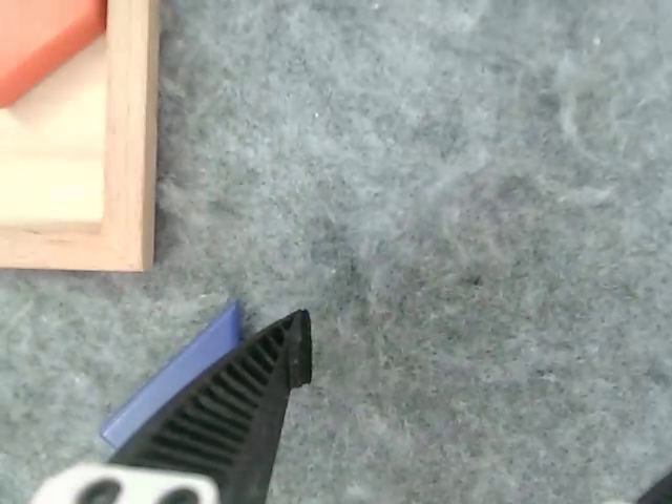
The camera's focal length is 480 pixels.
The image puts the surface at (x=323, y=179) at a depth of 13.7 centimetres.
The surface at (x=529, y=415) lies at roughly 14.2 centimetres from the camera.
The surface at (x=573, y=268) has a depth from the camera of 14.2 centimetres.
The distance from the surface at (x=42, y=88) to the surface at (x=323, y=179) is 7.9 centimetres.
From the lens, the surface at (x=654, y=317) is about 14.4 centimetres away.
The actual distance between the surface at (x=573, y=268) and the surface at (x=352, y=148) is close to 7.4 centimetres.
